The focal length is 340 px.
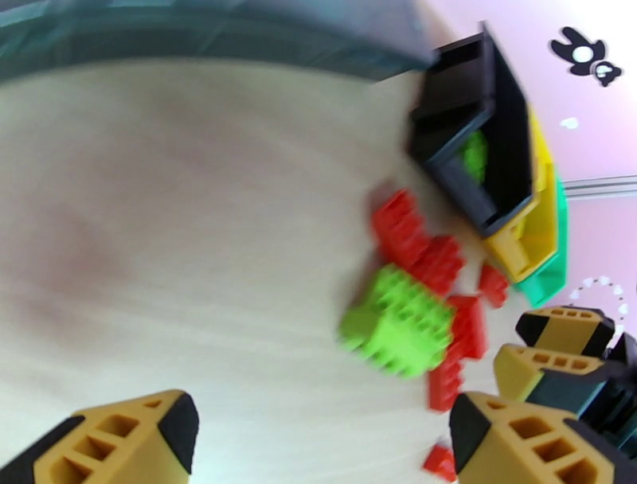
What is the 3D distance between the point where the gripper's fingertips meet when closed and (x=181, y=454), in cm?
4.6

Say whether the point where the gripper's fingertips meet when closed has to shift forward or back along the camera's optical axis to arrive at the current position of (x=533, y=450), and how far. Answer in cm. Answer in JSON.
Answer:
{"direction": "back", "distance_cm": 3.6}

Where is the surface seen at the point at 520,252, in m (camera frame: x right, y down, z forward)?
(0.221, 0.004, 0.322)

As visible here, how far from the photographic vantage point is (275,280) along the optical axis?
0.589 feet

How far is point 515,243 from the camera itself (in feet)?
1.013

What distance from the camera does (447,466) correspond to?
0.272 metres

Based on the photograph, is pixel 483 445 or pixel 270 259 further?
pixel 270 259

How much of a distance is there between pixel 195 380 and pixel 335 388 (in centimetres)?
9.5

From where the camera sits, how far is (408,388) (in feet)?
0.835

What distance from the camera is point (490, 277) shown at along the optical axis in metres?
0.335

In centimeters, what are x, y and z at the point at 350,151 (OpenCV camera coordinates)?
(2.0, -6.5, 21.9)

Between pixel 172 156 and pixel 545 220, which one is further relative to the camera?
pixel 545 220

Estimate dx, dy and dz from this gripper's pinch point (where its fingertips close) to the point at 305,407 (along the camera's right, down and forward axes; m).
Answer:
(-0.012, 0.049, 0.099)

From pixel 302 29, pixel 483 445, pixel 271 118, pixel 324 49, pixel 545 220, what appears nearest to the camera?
pixel 483 445

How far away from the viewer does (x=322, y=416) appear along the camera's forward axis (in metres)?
0.197

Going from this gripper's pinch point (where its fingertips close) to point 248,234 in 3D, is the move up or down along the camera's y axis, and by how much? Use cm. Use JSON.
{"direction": "up", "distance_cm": 5.6}

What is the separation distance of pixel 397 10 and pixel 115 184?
0.194 m

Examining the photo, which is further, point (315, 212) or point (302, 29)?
point (315, 212)

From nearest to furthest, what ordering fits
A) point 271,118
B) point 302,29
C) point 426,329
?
point 302,29 → point 271,118 → point 426,329

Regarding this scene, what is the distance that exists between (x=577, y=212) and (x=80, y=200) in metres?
0.885

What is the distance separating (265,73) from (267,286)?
12.4cm

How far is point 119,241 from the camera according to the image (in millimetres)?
128

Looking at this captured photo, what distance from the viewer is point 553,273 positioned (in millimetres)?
416

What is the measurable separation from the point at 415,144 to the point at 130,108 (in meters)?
0.208

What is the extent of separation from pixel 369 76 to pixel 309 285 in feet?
0.493

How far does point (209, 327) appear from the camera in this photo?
0.508ft

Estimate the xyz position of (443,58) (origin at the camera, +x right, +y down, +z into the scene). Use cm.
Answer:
(12.0, -18.5, 26.8)
